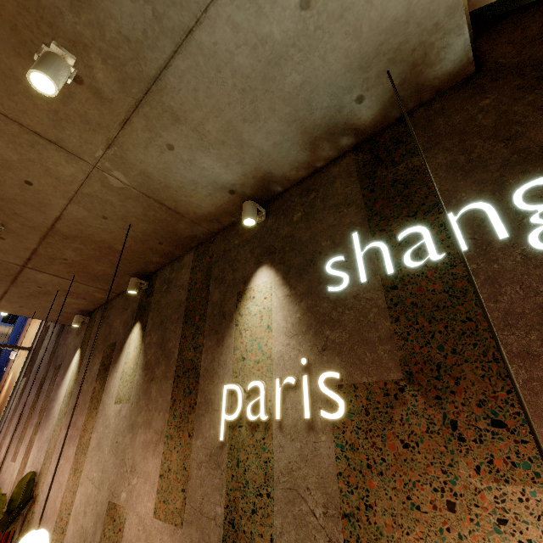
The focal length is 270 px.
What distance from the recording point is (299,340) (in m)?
2.17

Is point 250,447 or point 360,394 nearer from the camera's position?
point 360,394

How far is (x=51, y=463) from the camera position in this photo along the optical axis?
4609mm

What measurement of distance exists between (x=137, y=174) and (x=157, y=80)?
1.02 meters

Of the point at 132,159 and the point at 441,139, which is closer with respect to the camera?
the point at 441,139

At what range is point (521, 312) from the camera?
53.1 inches

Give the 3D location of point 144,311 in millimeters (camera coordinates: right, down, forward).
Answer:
(-2020, 642, 4324)

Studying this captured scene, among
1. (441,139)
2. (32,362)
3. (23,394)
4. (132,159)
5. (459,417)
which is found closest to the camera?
(459,417)

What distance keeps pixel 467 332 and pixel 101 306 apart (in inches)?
258

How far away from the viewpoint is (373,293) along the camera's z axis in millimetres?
1895

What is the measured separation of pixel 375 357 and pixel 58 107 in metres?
3.05

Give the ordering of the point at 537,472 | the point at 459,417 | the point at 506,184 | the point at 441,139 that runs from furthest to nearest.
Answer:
1. the point at 441,139
2. the point at 506,184
3. the point at 459,417
4. the point at 537,472

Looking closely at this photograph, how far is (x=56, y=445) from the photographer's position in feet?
15.6

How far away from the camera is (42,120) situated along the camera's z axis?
7.45 feet

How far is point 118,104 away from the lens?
7.09 feet

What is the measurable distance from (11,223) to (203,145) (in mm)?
2889

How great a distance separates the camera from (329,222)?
2.40m

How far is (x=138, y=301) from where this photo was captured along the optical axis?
183 inches

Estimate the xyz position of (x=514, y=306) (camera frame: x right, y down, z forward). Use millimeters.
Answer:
(1228, 178, 1372)

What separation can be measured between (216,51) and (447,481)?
2.84 m

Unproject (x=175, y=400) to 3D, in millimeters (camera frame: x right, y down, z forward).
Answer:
(-1050, 1402, 2961)

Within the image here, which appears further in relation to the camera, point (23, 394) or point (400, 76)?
point (23, 394)

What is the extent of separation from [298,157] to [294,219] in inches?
23.0
